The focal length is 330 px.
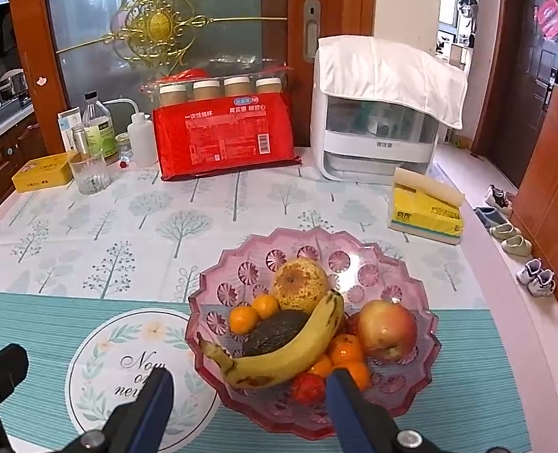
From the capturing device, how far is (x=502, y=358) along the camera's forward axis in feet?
1.192

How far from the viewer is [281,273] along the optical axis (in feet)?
1.286

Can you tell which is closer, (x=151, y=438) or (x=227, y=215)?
(x=151, y=438)

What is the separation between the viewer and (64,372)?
32.4 centimetres

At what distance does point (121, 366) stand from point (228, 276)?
0.574 ft

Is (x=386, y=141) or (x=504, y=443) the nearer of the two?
(x=504, y=443)

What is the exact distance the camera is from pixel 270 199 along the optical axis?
0.629 metres

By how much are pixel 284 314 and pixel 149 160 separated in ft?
1.860

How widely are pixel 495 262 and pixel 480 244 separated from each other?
49mm

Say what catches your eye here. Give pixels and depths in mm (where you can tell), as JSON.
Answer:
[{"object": "pear", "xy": [300, 281], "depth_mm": 376}, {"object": "red package", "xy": [224, 141], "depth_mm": 659}, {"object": "apple", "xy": [389, 330], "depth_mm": 303}, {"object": "avocado", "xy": [273, 330], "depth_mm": 337}, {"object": "pink glass bowl", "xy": [420, 351]}, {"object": "banana", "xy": [292, 349], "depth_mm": 300}]

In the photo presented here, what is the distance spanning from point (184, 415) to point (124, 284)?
0.229 meters

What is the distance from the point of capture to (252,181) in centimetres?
68.1

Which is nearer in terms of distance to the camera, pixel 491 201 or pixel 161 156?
pixel 161 156

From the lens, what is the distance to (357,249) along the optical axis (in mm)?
434

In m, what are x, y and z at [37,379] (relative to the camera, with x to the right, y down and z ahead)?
(-0.313, 0.186, 0.309)

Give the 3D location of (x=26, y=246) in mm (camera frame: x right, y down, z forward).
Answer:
(-494, 16, 515)

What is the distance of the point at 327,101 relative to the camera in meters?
0.580

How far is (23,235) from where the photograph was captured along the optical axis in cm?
54.3
